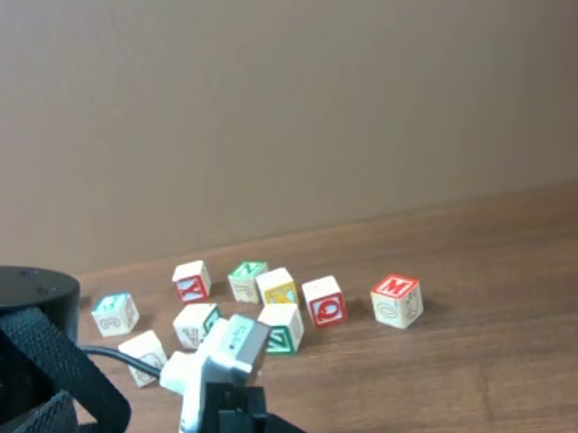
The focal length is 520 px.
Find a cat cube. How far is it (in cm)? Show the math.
Pixel: (398, 302)
Edges: (396, 275), (396, 326)
Size in the image = 326 − 275 = 51 px
Real size ≈ 4.3 cm
Depth = focal length × real size / size in the image = 520 × 4.3 / 51 = 43.8 cm
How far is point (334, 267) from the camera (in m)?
0.546
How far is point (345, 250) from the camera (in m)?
0.575
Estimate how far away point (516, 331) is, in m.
0.394
